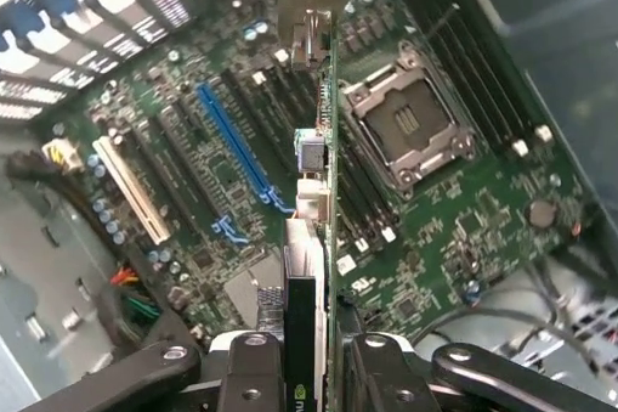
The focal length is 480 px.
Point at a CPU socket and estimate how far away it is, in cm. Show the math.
Position in the image: (408, 119)
Opposite edges: (375, 71), (439, 167)
Span in the image = sqrt((439 - 375)**2 + (167 - 71)**2) = 115 px
Real span ~ 8.5 cm
Depth = focal length * real span / span in the image = 480 * 8.5 / 115 = 35.5 cm
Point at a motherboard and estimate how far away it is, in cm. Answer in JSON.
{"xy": [459, 186], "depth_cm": 35.9}
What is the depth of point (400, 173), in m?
0.35
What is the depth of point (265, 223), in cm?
35.5
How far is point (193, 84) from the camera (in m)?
0.35
